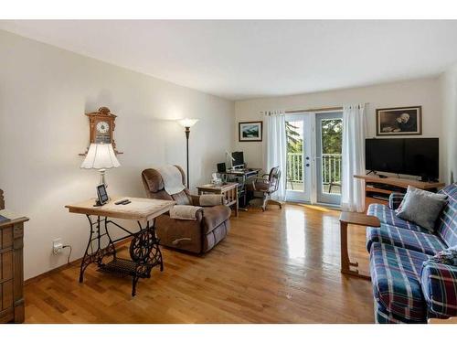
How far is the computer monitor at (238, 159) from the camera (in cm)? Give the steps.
Edge pixels: (237, 151), (237, 168)
Real size ≈ 37.0 cm
Apparent size = 168 − 151 = 17 px
Focal length ≈ 240 px
Distance from the camera = focal length × real size ÷ apparent size = 240 × 37.0 ÷ 17 = 522.4 cm
